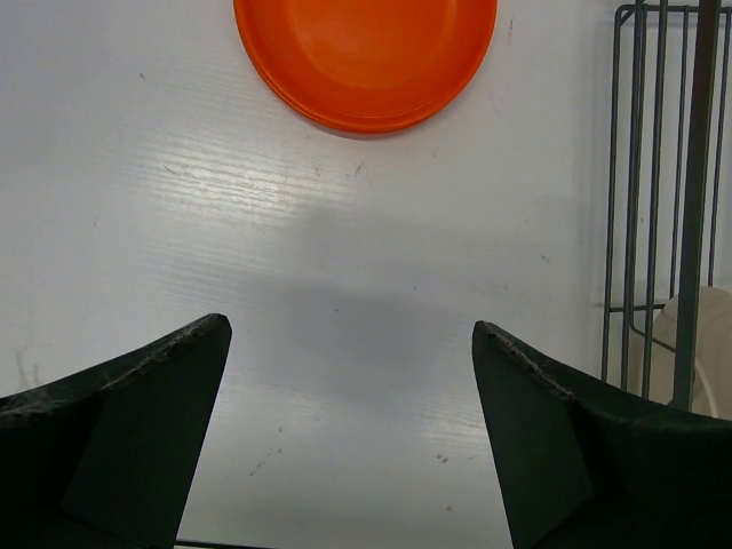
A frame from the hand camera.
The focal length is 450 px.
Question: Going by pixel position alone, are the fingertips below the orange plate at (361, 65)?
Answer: Yes.

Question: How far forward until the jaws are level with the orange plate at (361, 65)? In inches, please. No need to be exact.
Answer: 8 inches.

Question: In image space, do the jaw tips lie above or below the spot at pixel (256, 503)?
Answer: Above.

